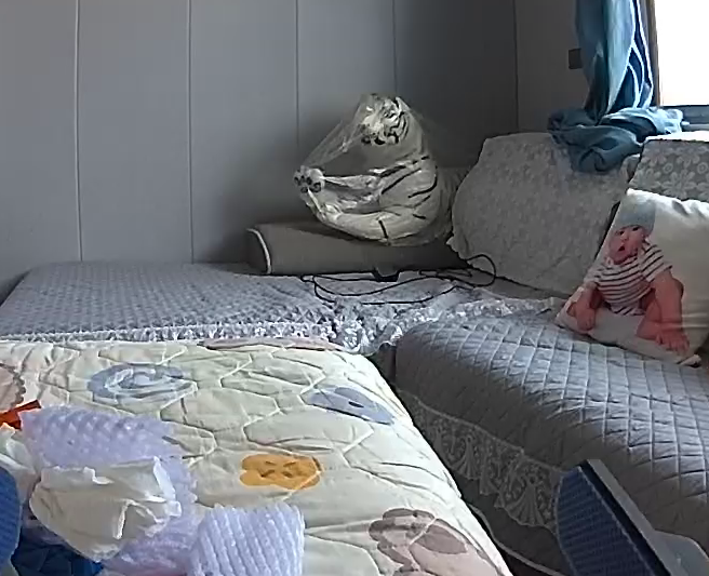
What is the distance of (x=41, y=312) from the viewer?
1478mm

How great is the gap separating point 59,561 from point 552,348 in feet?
3.668

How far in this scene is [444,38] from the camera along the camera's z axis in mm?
2539

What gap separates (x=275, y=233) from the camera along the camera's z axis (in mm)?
2141

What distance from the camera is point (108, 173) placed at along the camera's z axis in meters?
2.159

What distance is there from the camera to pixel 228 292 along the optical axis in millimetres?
1855

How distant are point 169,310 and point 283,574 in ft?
4.231

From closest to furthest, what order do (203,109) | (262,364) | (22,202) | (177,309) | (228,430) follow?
(228,430)
(262,364)
(177,309)
(22,202)
(203,109)

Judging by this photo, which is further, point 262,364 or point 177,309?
point 177,309

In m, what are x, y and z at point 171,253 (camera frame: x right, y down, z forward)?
(-0.646, -0.122, 2.290)

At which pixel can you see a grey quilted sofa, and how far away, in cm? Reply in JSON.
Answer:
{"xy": [704, 438], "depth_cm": 82.3}

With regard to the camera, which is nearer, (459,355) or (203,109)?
(459,355)

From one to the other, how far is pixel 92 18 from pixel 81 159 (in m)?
0.500

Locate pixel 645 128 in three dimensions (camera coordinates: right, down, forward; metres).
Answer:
(0.862, -0.460, 1.780)

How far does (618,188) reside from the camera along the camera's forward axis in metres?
1.729

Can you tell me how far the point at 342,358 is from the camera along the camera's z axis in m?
0.775

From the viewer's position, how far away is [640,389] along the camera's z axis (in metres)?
1.059

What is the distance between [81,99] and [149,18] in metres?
0.374
